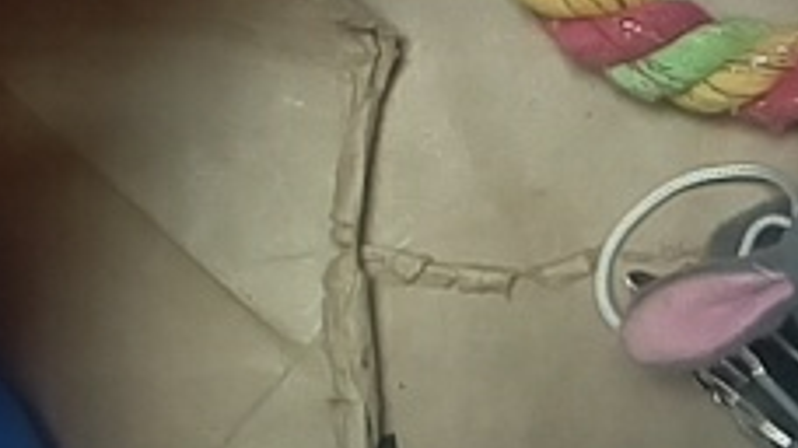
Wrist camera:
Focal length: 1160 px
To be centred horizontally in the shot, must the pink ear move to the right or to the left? left
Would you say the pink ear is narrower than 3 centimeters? yes
